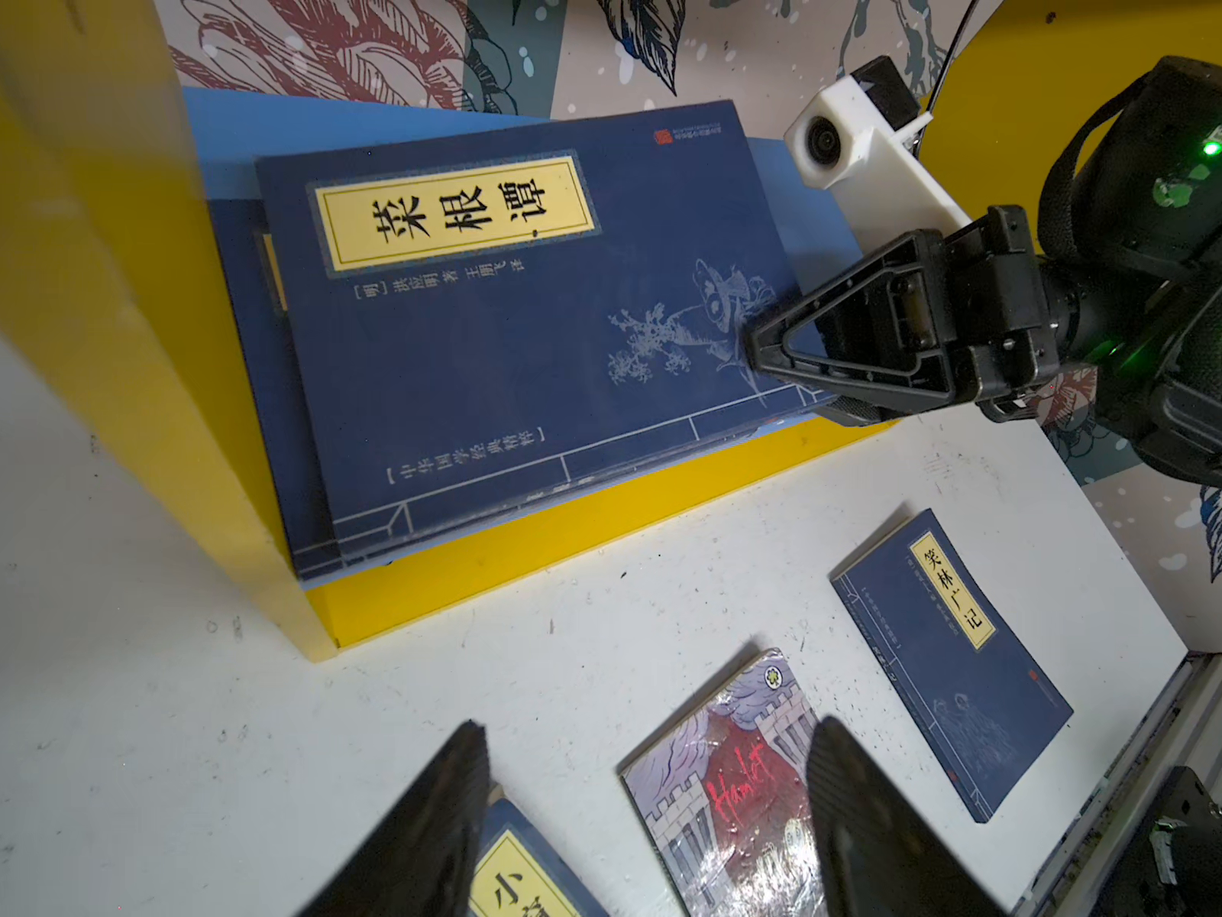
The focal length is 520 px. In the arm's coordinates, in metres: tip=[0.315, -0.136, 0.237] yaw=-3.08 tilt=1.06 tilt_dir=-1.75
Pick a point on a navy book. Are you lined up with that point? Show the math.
Navy book: at (511, 318)
Where the gripper would land if lowered straight down: (478, 770)
Gap right in the image: about -0.031 m, after correcting for the viewing angle (in raw pixels, the point is right of the landing spot)
Gap up in the image: about 0.126 m
Image right, in the arm's axes = (cos(yaw), sin(yaw)) = (cos(-3.08), sin(-3.08)) = (-0.998, -0.062)
Image up, in the arm's axes = (-sin(yaw), cos(yaw)) = (0.062, -0.998)
Move = gap right * image right + gap up * image up = -0.031 * (-0.998, -0.062) + 0.126 * (0.062, -0.998) = (0.039, -0.124) m
Target = tip + move = (0.315, -0.136) + (0.039, -0.124) = (0.354, -0.260) m
Length of the move = sqrt(0.039^2 + (-0.124)^2) = 0.130 m
Lined up (within 0.02 m)? 0.130 >= 0.02, so no
